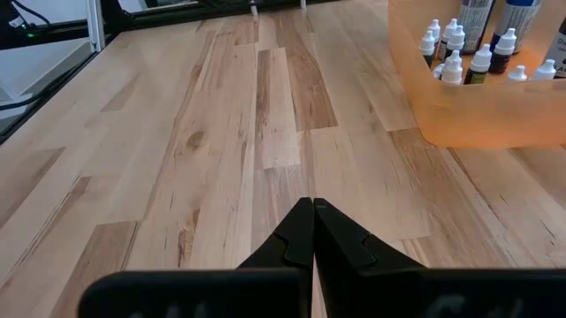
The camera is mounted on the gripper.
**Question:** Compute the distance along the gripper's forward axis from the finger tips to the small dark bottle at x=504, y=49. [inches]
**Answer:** Looks like 9.7 in.

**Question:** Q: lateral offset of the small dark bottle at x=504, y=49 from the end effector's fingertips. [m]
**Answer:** Roughly 0.235 m to the right.

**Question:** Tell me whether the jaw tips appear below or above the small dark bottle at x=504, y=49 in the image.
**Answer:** The jaw tips appear below the small dark bottle at x=504, y=49 in the image.

